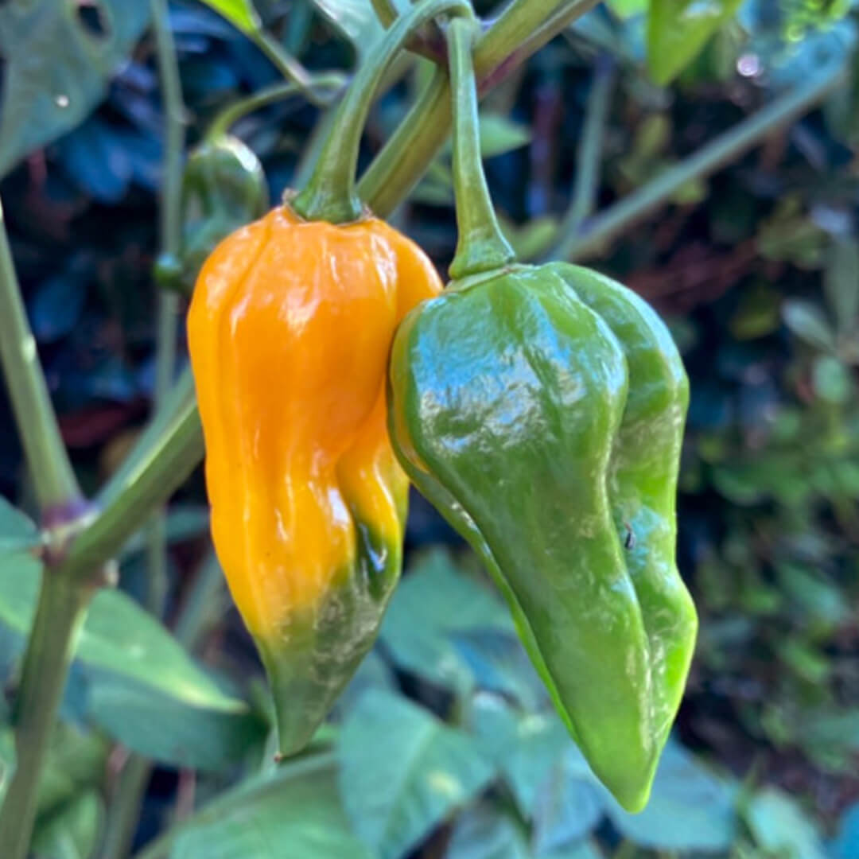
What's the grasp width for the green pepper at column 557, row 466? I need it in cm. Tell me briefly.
That'd be about 2.6 centimetres.
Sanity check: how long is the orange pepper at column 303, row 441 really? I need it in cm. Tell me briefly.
5.7 centimetres.
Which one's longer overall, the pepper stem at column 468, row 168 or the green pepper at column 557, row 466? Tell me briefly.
That would be the green pepper.
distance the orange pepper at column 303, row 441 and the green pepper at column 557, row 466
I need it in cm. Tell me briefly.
The distance is about 2.9 centimetres.
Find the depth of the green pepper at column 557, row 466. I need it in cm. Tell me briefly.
14.3 centimetres or so.
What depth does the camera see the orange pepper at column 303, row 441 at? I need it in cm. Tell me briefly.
The orange pepper at column 303, row 441 sits about 15.5 centimetres away.
